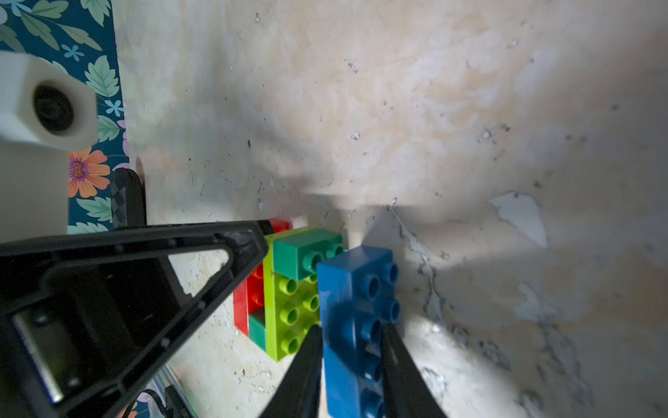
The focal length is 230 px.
What's the camera depth reading for the long blue brick located at <354, 283> (millimetres)? Answer in JSON. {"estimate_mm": 85}
What depth does the camera see point <335, 211> at (millimetres)? Answer in JSON. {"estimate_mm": 128}
What's the 3D distance point <317, 356> to the long blue brick located at <354, 283> (millimetres)? Answer in JSON. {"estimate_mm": 27}
Can you tell how far point <488, 116> is from the camera (millimetres)? Answer in JSON. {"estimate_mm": 80}
Point <590, 92> — depth (millimetres)? Answer in JSON. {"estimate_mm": 65}
Where along the depth axis is point <506, 147>, counting from the camera (millimetres)? Answer in JSON. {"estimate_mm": 78}
point <317, 356> further than 200 mm from cam
Answer in JSON. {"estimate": false}
From where this photo was taken, how far away is point <581, 398> (millimetres)? Answer in JSON. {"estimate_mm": 72}
